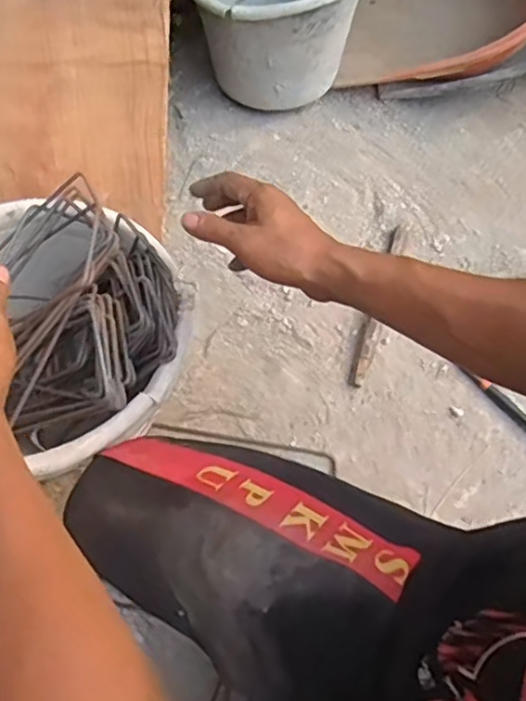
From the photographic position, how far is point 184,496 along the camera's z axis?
1.776 feet

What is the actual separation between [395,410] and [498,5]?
67.6 cm

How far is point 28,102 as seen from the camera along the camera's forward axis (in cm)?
76.1

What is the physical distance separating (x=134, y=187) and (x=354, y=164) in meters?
0.372

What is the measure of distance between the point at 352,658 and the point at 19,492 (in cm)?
27.0

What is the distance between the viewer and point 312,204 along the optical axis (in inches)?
37.20

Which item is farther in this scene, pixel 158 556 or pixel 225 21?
pixel 225 21

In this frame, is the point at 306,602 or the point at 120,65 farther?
the point at 120,65

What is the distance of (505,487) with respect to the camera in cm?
84.8

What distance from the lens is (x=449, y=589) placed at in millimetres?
485

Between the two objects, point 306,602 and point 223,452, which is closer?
point 306,602

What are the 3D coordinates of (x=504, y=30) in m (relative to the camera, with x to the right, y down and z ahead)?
(0.373, -0.497, 0.984)

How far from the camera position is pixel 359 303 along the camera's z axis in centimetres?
49.2

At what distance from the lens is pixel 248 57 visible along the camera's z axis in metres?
0.883

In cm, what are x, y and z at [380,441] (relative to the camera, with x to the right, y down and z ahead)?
(15.1, 11.6, 85.7)

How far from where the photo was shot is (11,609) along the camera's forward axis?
0.303 m

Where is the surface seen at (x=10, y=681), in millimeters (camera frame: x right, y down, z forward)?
(-108, 140, 282)

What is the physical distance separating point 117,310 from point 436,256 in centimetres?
51.1

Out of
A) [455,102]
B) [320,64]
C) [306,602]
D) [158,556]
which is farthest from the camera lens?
[455,102]

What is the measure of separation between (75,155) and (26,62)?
0.399ft

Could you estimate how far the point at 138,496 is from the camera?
0.557 m

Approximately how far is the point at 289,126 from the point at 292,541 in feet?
2.305

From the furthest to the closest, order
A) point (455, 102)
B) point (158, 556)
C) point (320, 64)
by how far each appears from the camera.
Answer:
1. point (455, 102)
2. point (320, 64)
3. point (158, 556)
